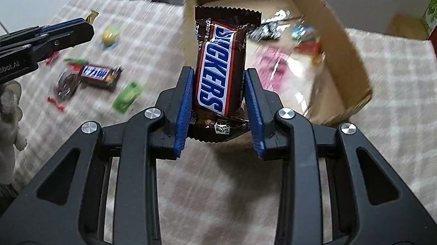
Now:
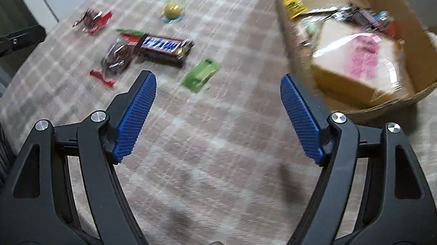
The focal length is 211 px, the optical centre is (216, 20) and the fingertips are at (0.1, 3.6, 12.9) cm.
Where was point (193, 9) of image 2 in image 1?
[126, 35]
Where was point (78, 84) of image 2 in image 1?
[40, 110]
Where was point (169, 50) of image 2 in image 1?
[100, 78]
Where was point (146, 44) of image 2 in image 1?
[84, 72]
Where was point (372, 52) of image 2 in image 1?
[281, 73]
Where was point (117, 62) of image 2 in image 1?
[65, 90]
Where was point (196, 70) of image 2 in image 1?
[123, 94]
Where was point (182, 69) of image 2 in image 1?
[113, 93]
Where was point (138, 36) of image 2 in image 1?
[80, 65]
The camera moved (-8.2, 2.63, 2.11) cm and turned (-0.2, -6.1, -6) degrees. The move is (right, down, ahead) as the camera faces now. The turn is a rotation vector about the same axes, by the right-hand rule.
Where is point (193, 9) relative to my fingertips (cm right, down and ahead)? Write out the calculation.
Same point in image 1: (126, 35)
Lens distortion: too large to triangulate
Estimated depth: about 32.4 cm
Right of the camera = (x - centre x) * depth / focal length = (193 - 216) * 32.4 / 211 = -3.5 cm
Down from the camera = (y - centre y) * depth / focal length = (9 - 20) * 32.4 / 211 = -1.7 cm
Offset = (right, down, depth) - fingertips = (-3.5, -1.7, 32.4) - (0.1, 3.6, 12.9) = (-3.6, -5.3, 19.5) cm
Would the fingertips close on that exact spot? no
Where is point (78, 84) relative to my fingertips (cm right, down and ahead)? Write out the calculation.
Same point in image 1: (40, 110)
Lens distortion: too large to triangulate
Estimated depth: about 23.7 cm
Right of the camera: about -19.3 cm
Down from the camera: about 9.0 cm
Offset = (right, down, depth) - fingertips = (-19.3, 9.0, 23.7) - (0.1, 3.6, 12.9) = (-19.4, 5.4, 10.8) cm
Would the fingertips close on that exact spot? no
